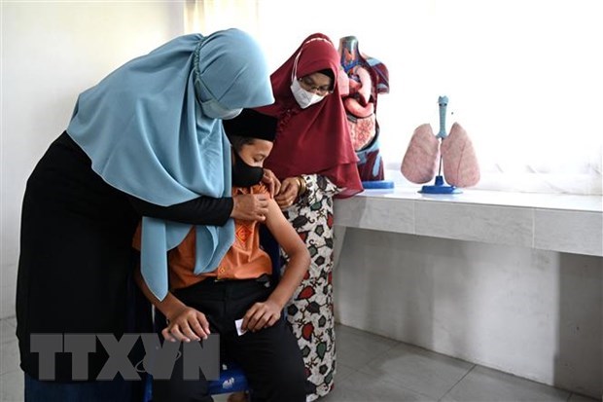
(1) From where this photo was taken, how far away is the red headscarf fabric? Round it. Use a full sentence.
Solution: The distance from the camera to the red headscarf fabric is 274 cm.
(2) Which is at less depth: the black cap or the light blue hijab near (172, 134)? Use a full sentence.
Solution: Of the black cap and the light blue hijab near (172, 134), the shallower in depth is the light blue hijab.
